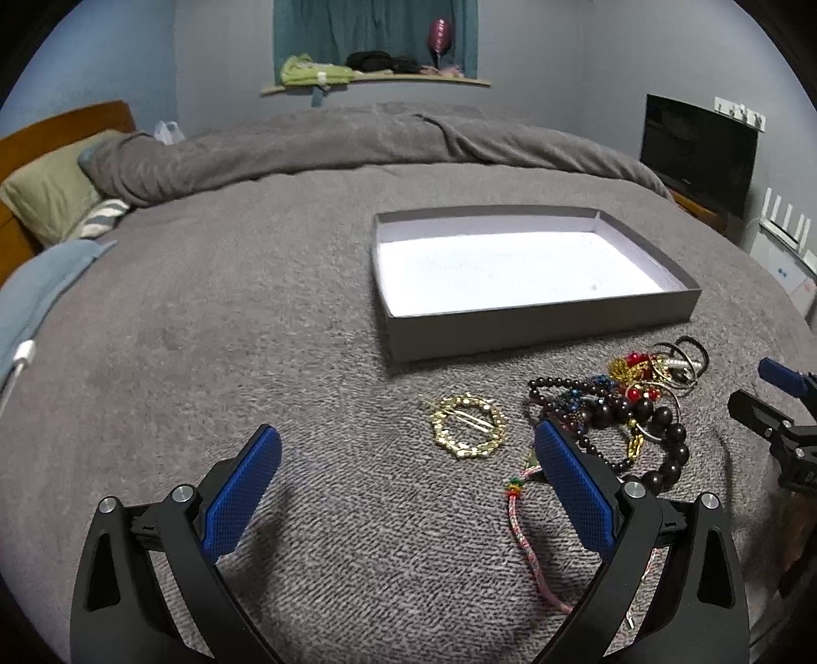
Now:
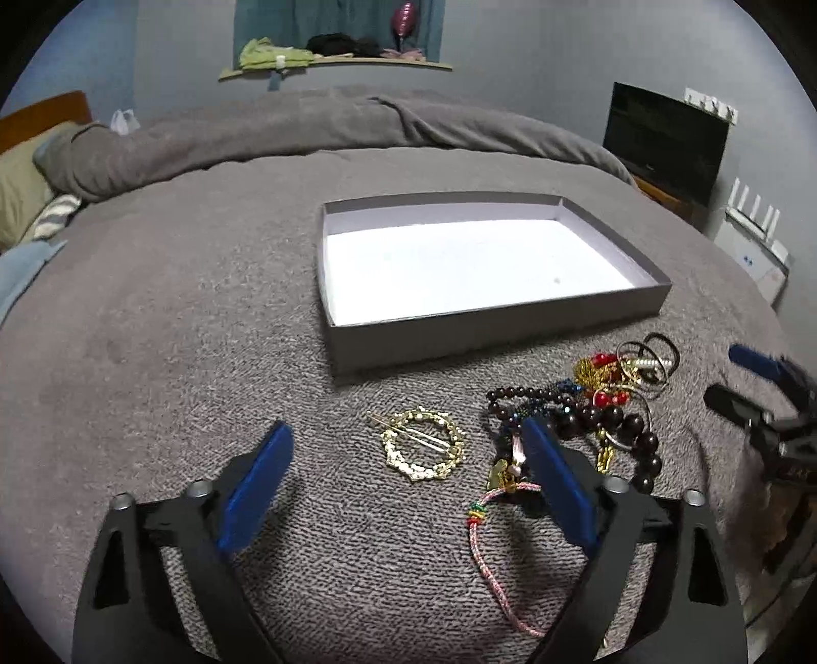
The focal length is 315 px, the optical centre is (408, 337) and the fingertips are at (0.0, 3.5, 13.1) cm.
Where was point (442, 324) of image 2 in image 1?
[488, 319]
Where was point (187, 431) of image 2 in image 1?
[244, 410]
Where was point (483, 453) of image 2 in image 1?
[523, 437]
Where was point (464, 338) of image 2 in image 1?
[509, 335]
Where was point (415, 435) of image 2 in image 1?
[462, 417]
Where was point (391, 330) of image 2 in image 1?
[443, 322]
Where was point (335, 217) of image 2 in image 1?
[387, 226]
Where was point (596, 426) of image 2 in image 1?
[627, 417]
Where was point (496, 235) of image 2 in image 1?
[537, 246]
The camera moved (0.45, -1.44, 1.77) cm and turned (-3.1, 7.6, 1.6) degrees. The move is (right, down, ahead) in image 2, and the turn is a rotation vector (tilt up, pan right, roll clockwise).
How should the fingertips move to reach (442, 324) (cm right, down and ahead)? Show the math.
Same point in image 1: (488, 319)
Lens distortion: small
Without the rotation = (488, 319) rotated by (3.1, -7.6, -1.6) degrees = (444, 301)
Disparity in y = 301 - 324 = -23 px
Pixels from centre = 301 - 337 = -36 px
Depth = (focal length * move down - pixels from centre * move ahead) / disparity = (315 * (-1.44) - (-36) * 1.77) / (-23) = (-453.6 - (-63.72)) / (-23) = -389.88 / (-23) = 17.0 cm
Right of the camera = (x - centre x) * depth / focal length = (442 - 408) * 17.0 / 315 = 1.8 cm
Down from the camera = (y - centre y) * depth / focal length = (324 - 337) * 17.0 / 315 = -0.7 cm
From the fingertips = (right, down, depth) - fingertips = (1.8, -0.7, 17.0) - (0.0, 3.5, 13.1) = (1.8, -4.2, 3.9) cm
Between the fingers? no
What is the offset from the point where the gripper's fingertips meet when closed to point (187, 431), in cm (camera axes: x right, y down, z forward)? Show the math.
Same point in image 1: (244, 410)
Lens distortion: too large to triangulate
Depth: about 13.8 cm
Right of the camera: about -12.3 cm
Down from the camera: about 5.2 cm
From the fingertips = (right, down, depth) - fingertips = (-12.3, 5.2, 13.8) - (0.0, 3.5, 13.1) = (-12.3, 1.7, 0.7) cm
Between the fingers? no
